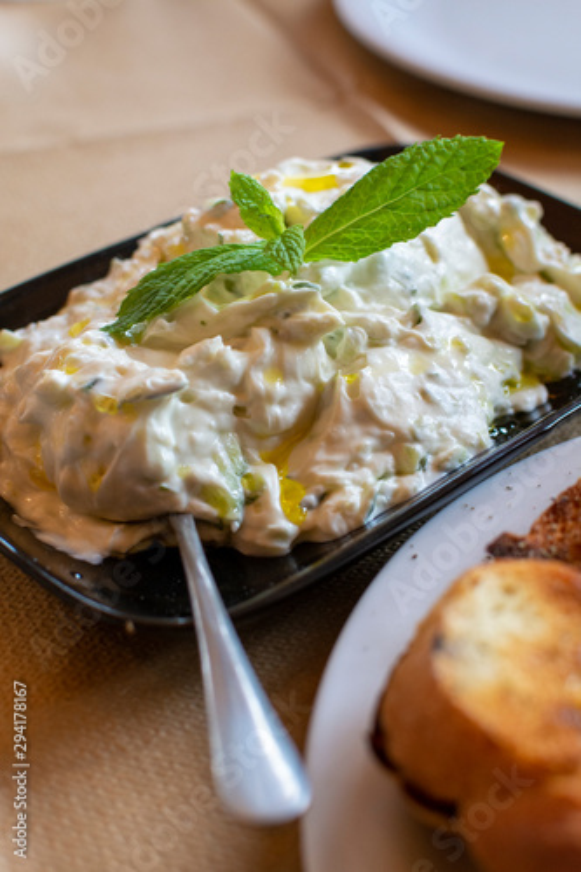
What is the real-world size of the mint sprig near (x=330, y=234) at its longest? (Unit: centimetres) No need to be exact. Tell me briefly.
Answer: 9cm, roughly.
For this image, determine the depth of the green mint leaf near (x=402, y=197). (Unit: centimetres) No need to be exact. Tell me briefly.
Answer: Estimated at 27cm.
